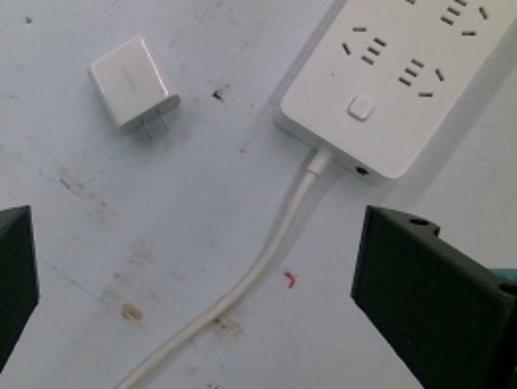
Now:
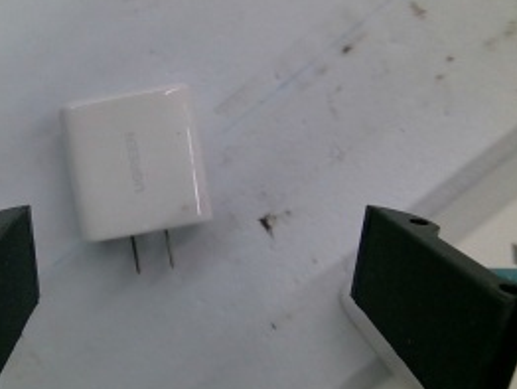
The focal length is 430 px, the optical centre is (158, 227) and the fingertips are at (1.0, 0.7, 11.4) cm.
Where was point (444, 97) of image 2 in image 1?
out of view
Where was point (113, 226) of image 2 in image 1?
[127, 114]
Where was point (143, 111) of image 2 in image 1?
[125, 54]
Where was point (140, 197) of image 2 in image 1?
[136, 95]
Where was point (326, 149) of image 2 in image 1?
[236, 43]
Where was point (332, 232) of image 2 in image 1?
[256, 86]
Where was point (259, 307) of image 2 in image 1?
[230, 143]
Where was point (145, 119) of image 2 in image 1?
[128, 58]
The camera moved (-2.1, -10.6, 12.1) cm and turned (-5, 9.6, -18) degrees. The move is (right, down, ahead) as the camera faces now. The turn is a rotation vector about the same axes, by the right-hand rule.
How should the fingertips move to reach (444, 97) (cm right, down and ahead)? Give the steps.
Same point in image 1: out of view, so can't triangulate
Estimated depth ≈ 17.1 cm
Right of the camera = (x - centre x) · depth / focal length = (444 - 158) · 17.1 / 430 = 11.4 cm
Down from the camera = (y - centre y) · depth / focal length = (97 - 227) · 17.1 / 430 = -5.2 cm
From the fingertips = (right, down, depth) - fingertips = (11.4, -5.2, 17.1) - (1.0, 0.7, 11.4) = (10.4, -5.9, 5.7) cm
Would closing now pinch that exact spot? no
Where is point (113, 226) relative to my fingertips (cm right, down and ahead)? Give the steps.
Same point in image 1: (127, 114)
Lens distortion: small
With the camera's turn undone = (127, 114) rotated by (5, -9.6, 18) degrees = (97, 55)
Parallax in y = 55 - 226 = -171 px
Pixels from centre = 55 - 227 = -172 px
Depth = (focal length · move down - pixels from centre · move ahead) / parallax = (430 · (-10.6) - (-172) · 12.1) / (-171) = (-4558 - (-2081.2)) / (-171) = -2476.8 / (-171) = 14.5 cm
Right of the camera = (x - centre x) · depth / focal length = (113 - 158) · 14.5 / 430 = -1.5 cm
Down from the camera = (y - centre y) · depth / focal length = (226 - 227) · 14.5 / 430 = 0.0 cm
From the fingertips = (right, down, depth) - fingertips = (-1.5, 0.0, 14.5) - (1.0, 0.7, 11.4) = (-2.5, -0.7, 3.1) cm
Would closing now pinch that exact spot? no
